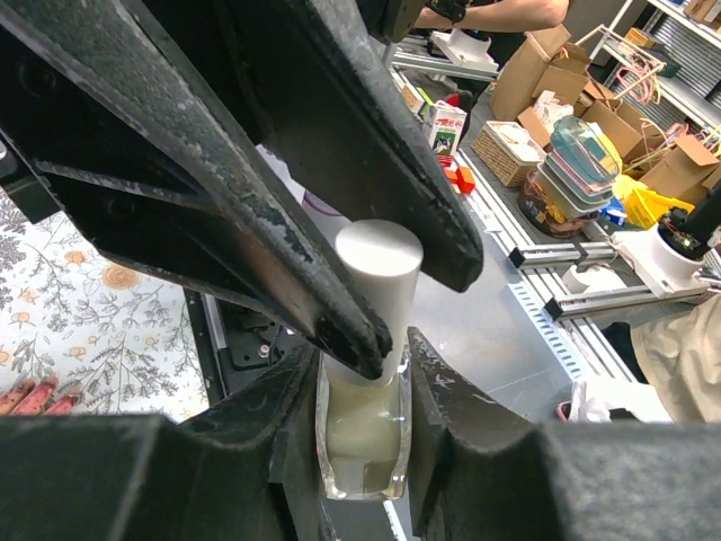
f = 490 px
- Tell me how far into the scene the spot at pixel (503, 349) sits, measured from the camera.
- 683 mm
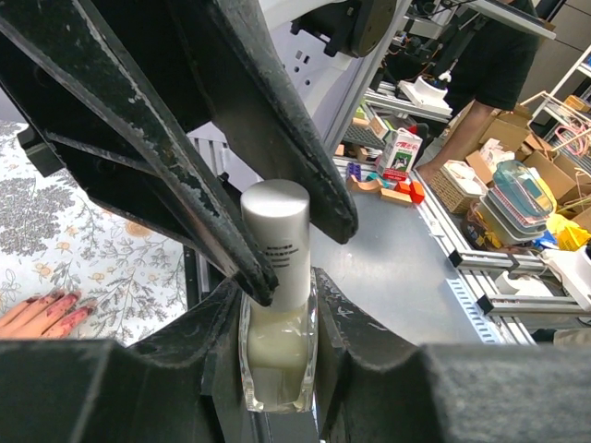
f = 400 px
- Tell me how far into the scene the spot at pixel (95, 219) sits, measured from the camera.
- 576 mm
